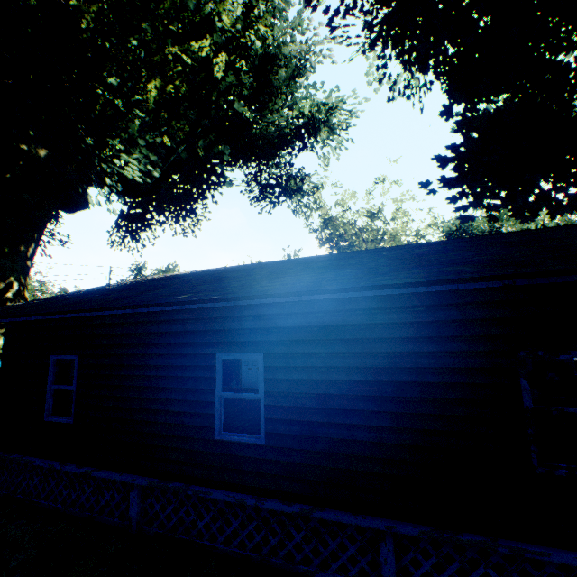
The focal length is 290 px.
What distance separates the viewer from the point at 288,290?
4145 mm

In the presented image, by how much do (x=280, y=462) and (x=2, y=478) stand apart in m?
8.02

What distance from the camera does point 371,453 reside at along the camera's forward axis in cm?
459

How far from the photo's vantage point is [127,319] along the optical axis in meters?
6.74

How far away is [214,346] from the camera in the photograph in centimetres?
585

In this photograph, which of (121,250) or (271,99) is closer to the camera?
(271,99)

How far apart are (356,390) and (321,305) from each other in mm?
1556

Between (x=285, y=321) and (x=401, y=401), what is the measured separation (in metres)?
2.34

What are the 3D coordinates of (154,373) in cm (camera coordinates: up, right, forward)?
(-185, -290, 626)

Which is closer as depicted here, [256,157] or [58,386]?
[58,386]

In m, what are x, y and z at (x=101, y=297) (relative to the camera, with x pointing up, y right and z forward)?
(-0.21, -4.65, 7.17)

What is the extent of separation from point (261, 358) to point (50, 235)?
27.4m

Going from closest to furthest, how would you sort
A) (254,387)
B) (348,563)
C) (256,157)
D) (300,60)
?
(348,563) → (254,387) → (300,60) → (256,157)

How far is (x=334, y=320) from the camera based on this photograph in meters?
5.09

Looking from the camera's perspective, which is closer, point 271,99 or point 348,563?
point 348,563

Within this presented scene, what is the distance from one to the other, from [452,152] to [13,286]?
20680 millimetres

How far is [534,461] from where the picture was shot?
3.89m

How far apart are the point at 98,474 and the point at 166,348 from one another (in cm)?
311

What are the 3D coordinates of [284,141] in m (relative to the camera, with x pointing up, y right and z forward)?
(13.23, -0.37, 26.05)

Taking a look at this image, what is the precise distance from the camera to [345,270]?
540 centimetres

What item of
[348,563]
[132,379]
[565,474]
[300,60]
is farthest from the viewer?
[300,60]

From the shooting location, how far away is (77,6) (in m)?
8.84

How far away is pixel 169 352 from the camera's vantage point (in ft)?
20.3
